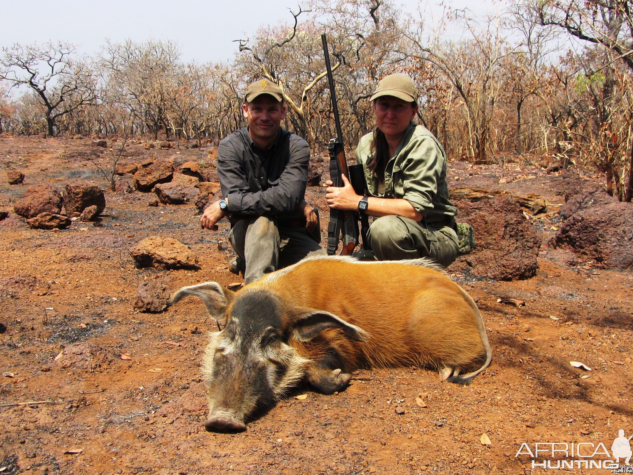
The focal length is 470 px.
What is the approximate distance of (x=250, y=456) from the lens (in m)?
2.19

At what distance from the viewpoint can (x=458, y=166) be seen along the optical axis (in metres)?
14.7

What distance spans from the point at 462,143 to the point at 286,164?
14111 millimetres

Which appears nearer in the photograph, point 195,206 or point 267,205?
point 267,205

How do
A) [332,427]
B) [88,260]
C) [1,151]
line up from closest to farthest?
[332,427], [88,260], [1,151]

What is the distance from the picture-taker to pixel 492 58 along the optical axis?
16.7 meters

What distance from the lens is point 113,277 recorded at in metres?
4.90

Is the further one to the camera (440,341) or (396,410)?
(440,341)

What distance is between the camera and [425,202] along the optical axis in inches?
139

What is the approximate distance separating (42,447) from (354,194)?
2.63 meters

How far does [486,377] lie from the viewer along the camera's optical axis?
119 inches

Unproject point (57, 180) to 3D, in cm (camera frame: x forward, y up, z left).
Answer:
(1111, 133, 609)

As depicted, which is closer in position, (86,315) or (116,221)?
(86,315)

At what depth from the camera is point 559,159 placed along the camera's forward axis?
1325 centimetres

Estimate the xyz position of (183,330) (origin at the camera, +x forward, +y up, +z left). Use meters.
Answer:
(3.73, -0.74, 1.05)

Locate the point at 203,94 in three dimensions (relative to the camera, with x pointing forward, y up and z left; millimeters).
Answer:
(35268, 10721, 8454)

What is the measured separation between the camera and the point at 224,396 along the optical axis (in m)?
2.39

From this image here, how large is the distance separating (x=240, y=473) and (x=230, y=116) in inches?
1202

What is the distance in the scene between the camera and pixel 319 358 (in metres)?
2.93

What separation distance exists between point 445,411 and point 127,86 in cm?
3878

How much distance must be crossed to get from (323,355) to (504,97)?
22456mm

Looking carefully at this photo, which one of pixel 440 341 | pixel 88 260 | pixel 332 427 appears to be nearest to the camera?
pixel 332 427

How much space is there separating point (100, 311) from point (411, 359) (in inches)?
104
